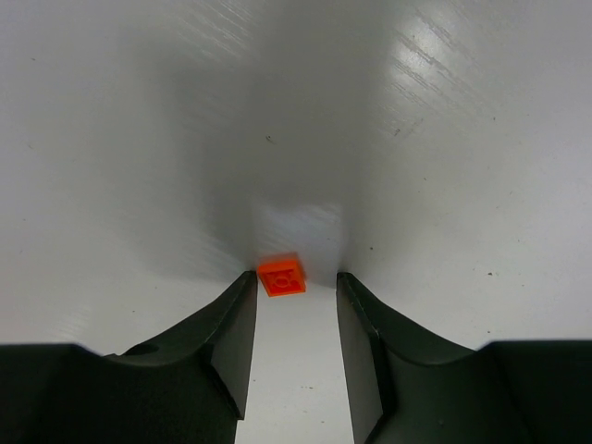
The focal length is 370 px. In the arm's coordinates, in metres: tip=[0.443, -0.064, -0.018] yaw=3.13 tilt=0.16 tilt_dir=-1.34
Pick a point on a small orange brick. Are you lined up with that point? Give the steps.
Small orange brick: at (282, 277)
Where the gripper would land: (295, 279)
Offset right in the picture ≈ -0.005 m
Offset up in the picture ≈ 0.003 m
Picture right, in the arm's axes = (cos(yaw), sin(yaw)) = (cos(3.13), sin(3.13)) = (-1.000, 0.012)
Picture up, in the arm's axes = (-sin(yaw), cos(yaw)) = (-0.012, -1.000)
Move = offset right · picture right + offset up · picture up = -0.005 · (-1.000, 0.012) + 0.003 · (-0.012, -1.000) = (0.005, -0.003) m
Target = tip + move = (0.443, -0.064) + (0.005, -0.003) = (0.448, -0.067) m
Distance to move = √(0.005² + (-0.003)²) = 0.006 m
Lined up (within 0.02 m)? 0.006 < 0.02, so yes
